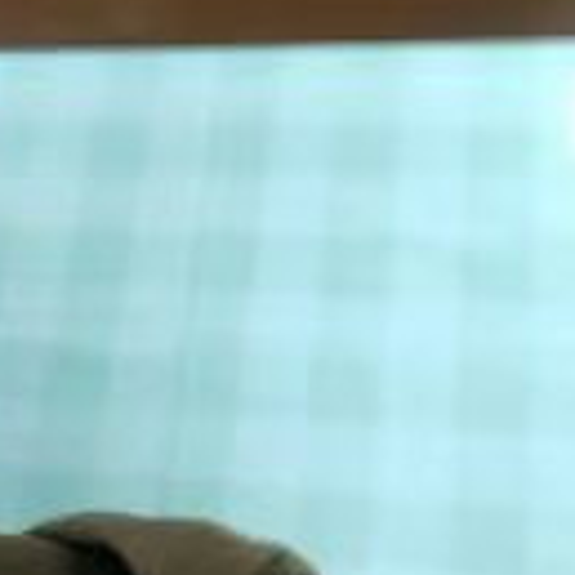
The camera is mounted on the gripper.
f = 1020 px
depth of point [523, 42]: 65.1 cm
point [91, 434]–point [421, 251] distance: 21.7 cm
point [398, 345] distance to camera: 57.9 cm
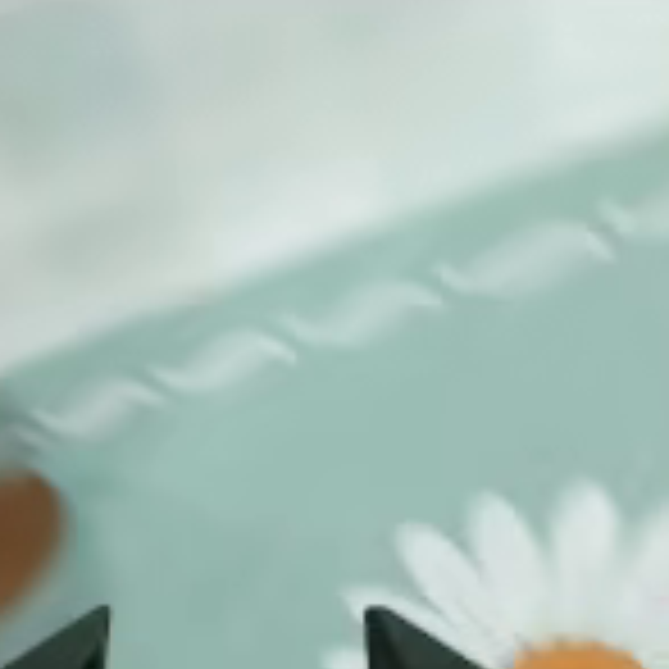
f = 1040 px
depth of point [511, 621]: 26.6 cm
point [562, 471]–point [134, 461] distance: 10.9 cm
point [134, 461] distance to camera: 27.3 cm
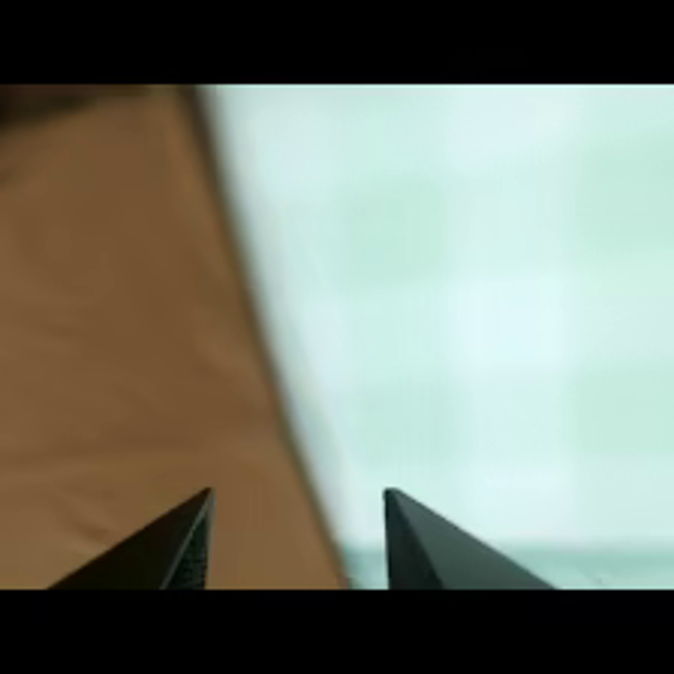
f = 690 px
depth of point [410, 510]: 17.6 cm
point [549, 239]–point [555, 224] distance: 0.5 cm
point [344, 398] distance to camera: 28.5 cm
